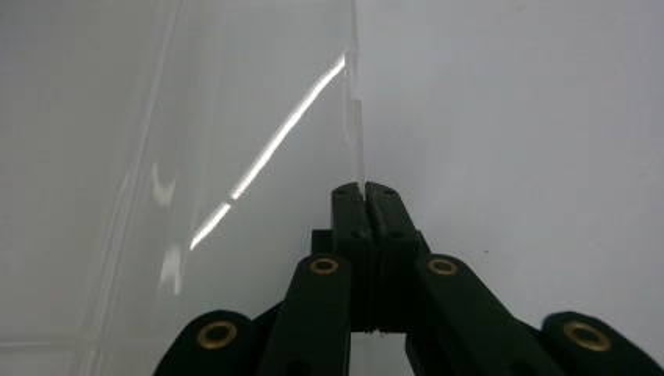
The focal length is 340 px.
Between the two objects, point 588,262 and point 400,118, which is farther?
point 400,118

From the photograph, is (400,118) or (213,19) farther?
(213,19)

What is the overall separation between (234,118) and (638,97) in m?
0.18

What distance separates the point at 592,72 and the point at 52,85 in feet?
0.93

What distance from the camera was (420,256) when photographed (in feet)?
0.25

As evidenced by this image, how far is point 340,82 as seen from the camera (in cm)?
17.4

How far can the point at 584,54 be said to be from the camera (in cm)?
15.8

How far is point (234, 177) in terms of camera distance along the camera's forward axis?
162mm

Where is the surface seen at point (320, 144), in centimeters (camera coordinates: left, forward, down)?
(0.6, 16.4, -2.1)

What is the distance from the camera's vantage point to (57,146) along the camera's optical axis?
0.18 meters

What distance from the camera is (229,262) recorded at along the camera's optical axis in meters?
0.14

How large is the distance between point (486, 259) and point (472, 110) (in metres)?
0.07

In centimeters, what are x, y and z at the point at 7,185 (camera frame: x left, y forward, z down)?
(16.4, 17.1, -0.1)

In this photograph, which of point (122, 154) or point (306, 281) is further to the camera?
point (122, 154)

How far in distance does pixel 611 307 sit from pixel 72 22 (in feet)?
1.03

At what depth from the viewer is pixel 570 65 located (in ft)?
0.51

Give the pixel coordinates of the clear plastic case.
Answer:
(235, 141)

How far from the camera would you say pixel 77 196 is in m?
0.17
